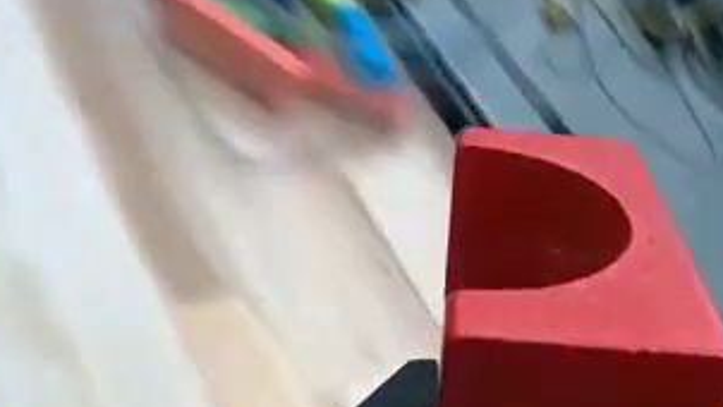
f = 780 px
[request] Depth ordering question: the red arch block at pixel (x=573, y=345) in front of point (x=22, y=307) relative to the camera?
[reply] Yes.
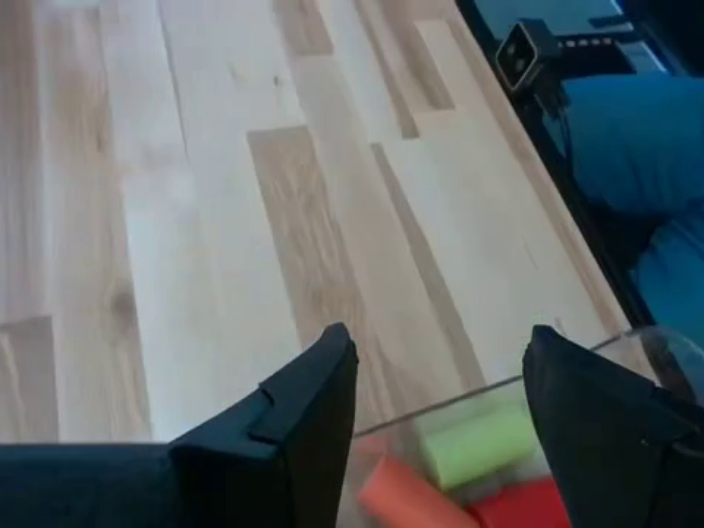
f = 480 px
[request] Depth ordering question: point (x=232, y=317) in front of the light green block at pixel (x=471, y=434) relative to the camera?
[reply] No.
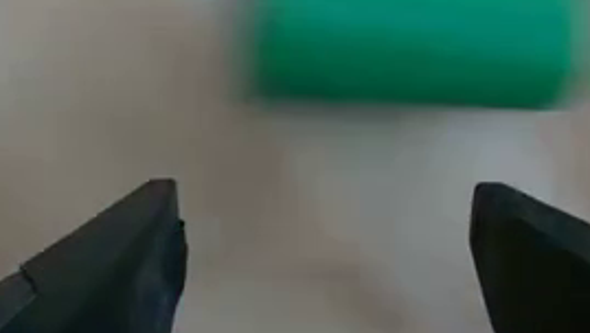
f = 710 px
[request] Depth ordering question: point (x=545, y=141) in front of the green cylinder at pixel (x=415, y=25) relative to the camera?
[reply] No.
